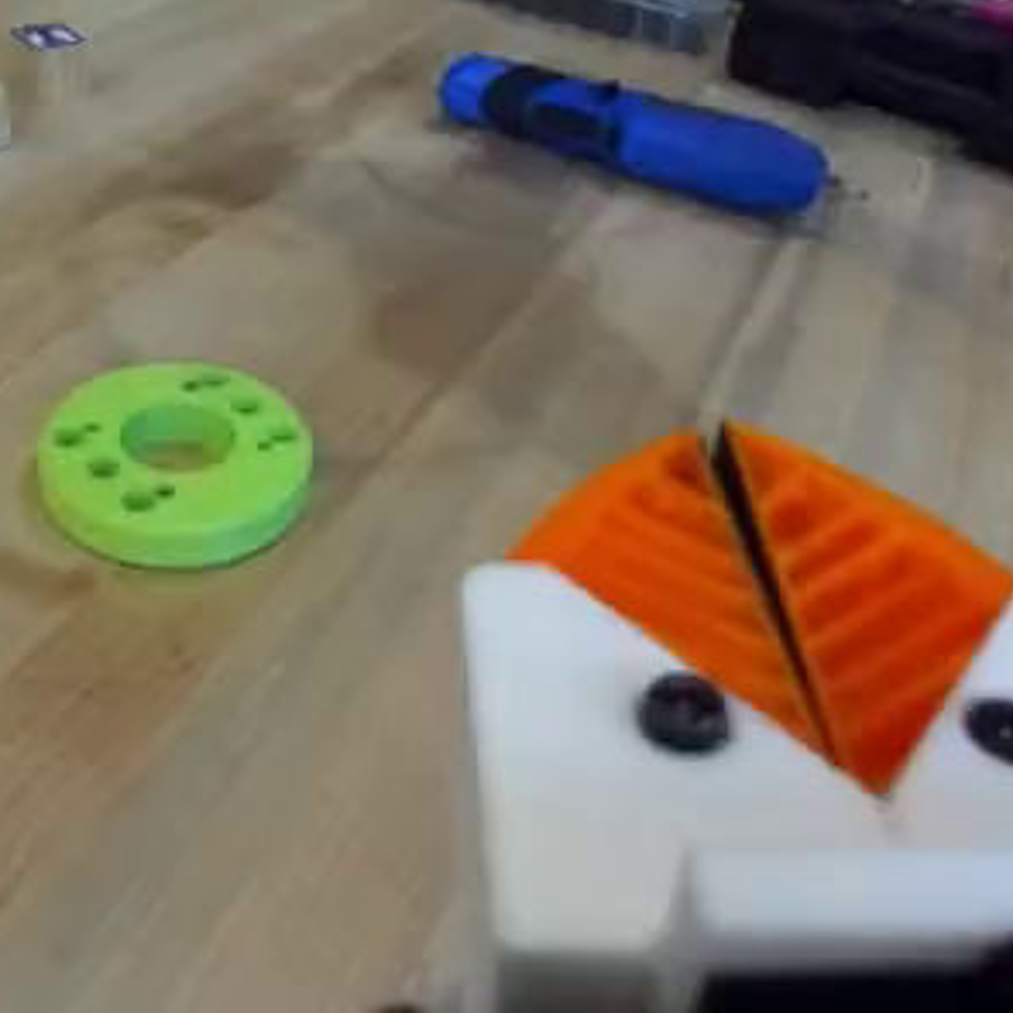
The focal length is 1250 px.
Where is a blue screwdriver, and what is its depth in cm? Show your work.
Position in the image: (733, 159)
Opposite edges: (446, 79), (822, 187)
Apparent span = √((822 - 446)² + (187 - 79)²) = 391 px
True span ≈ 20.3 cm
Distance from the camera = focal length · true span / apparent span = 1250 · 20.3 / 391 = 64.9 cm
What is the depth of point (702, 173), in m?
0.629
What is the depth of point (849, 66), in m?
0.754
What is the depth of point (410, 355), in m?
0.503
